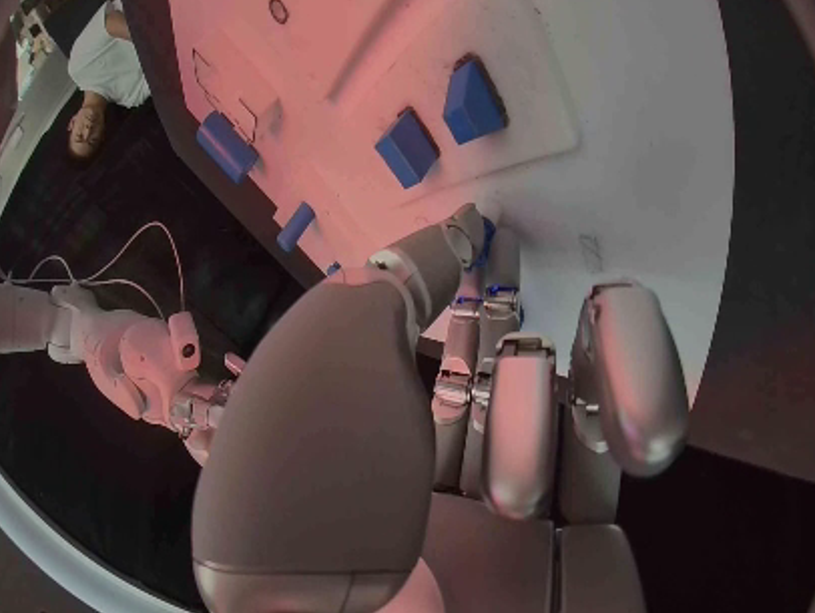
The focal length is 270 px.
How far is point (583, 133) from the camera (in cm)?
7.2
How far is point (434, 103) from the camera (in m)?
0.091
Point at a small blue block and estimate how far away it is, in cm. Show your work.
Pixel: (408, 149)
Endpoints: (392, 127), (425, 173)
Size in the image = √((425 − 392)² + (173 − 127)²) = 57 px
Physical size ≈ 2.0 cm
Depth = focal length × physical size / size in the image = 270 × 2.0 / 57 = 9.5 cm
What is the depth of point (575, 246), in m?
0.107
